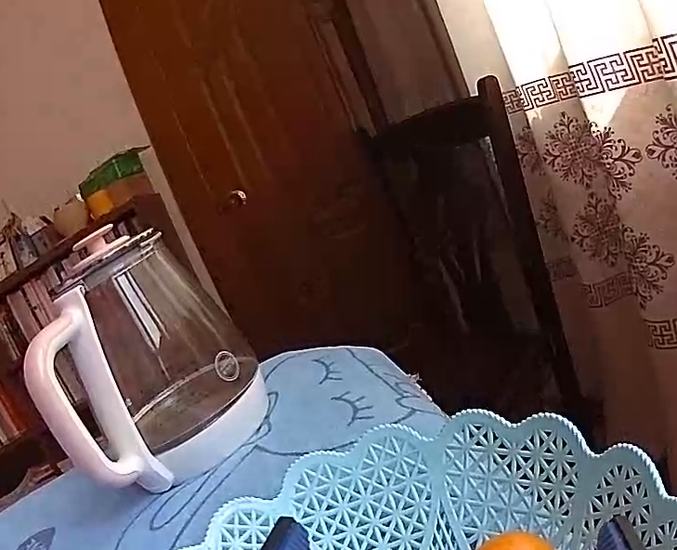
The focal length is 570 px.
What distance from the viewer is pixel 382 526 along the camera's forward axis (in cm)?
24.0

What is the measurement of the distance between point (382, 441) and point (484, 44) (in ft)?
3.562

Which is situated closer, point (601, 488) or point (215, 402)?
point (601, 488)

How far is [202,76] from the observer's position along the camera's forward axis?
6.387 ft

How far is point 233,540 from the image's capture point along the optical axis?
9.30 inches

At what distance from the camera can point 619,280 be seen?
0.964m

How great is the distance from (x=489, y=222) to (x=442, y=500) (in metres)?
1.053

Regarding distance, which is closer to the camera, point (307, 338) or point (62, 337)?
point (62, 337)

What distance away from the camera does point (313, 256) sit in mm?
2063

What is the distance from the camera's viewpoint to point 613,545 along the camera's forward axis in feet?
0.290

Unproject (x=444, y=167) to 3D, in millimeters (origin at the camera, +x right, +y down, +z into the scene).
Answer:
(221, -236, 1212)

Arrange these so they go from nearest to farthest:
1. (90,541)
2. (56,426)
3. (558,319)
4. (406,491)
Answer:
(406,491), (56,426), (90,541), (558,319)

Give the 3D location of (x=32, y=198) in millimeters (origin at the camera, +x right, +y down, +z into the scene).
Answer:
(-1154, -332, 1922)

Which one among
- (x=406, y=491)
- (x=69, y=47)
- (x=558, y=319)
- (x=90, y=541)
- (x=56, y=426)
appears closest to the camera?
(x=406, y=491)

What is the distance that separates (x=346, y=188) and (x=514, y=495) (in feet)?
6.118

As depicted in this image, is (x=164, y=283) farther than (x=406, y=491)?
Yes

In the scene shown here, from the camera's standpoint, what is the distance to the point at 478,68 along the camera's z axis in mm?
1162

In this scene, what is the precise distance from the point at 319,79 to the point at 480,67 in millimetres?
923

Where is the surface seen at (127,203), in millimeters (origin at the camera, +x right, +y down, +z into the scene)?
(-701, -254, 1801)

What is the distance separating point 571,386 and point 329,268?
110.2 centimetres

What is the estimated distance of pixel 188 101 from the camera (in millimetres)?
1958

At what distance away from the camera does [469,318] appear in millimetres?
1288

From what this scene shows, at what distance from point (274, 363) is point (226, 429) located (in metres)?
0.137
